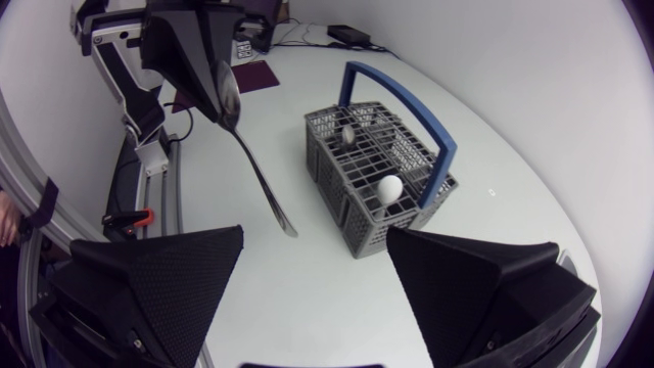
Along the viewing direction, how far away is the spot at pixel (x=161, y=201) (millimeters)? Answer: 341 mm
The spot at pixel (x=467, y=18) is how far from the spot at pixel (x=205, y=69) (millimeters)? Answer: 830 mm
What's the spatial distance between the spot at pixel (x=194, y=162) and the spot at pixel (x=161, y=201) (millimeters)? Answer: 138 mm
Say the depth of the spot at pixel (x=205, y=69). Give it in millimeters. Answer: 112 mm
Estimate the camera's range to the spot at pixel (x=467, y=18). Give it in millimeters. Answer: 525 mm
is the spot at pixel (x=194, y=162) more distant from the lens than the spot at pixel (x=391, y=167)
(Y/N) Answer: Y
